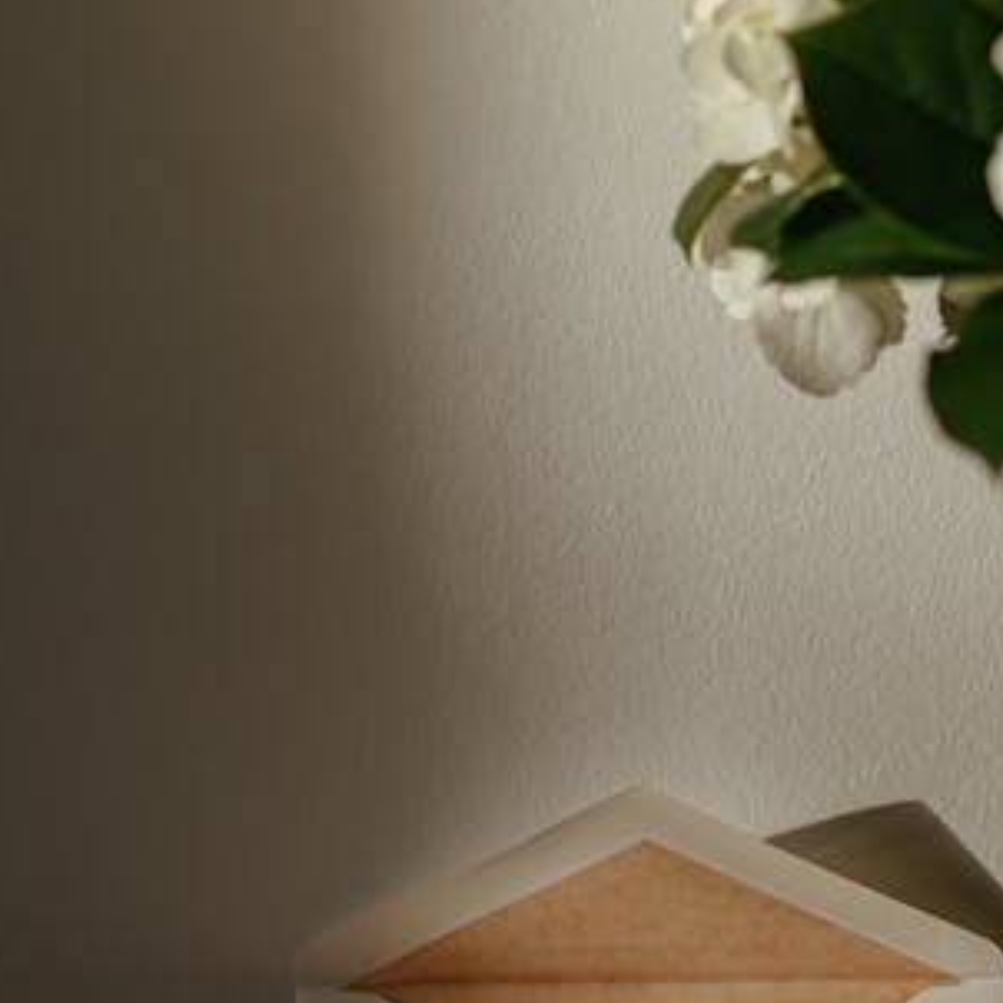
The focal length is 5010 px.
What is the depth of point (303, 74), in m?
1.291
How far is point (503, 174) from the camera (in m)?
1.297
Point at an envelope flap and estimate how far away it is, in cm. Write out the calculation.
Location: (645, 931)
Edge pixels: (303, 961), (991, 948)
Size in the image = √((991 - 303)² + (961 - 948)²) = 688 px
Physical size ≈ 17.7 cm
Depth = focal length × physical size / size in the image = 5010 × 17.7 / 688 = 128.9 cm
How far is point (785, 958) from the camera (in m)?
1.288
